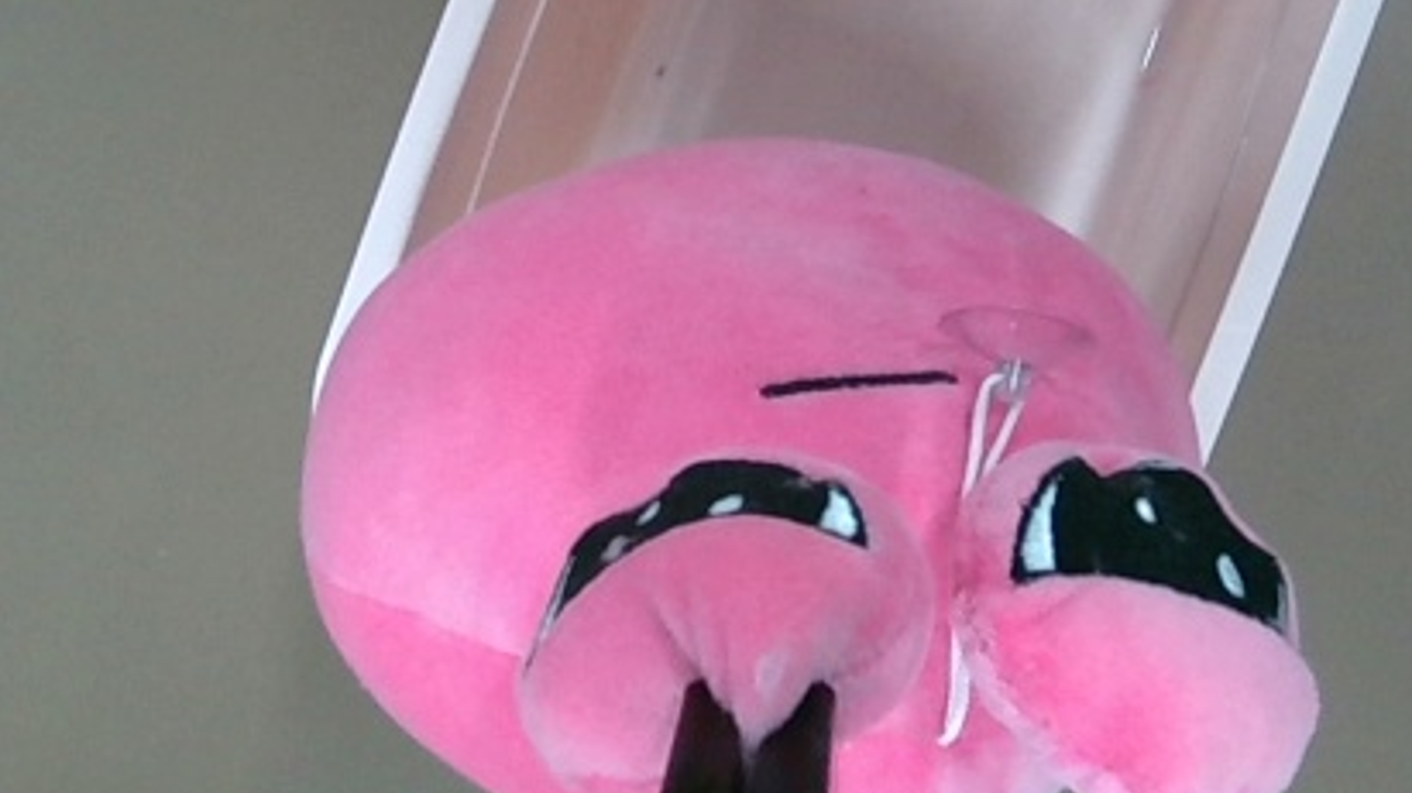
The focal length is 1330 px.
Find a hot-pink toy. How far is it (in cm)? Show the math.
Position in the image: (757, 420)
Opposite edges: (310, 436), (1271, 556)
Size in pixels = √((1271 - 310)² + (556 - 436)²) = 968 px
True size ≈ 15.2 cm
Depth = focal length × true size / size in pixels = 1330 × 15.2 / 968 = 20.9 cm
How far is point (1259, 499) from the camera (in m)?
0.503
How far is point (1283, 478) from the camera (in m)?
0.503
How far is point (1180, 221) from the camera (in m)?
0.421
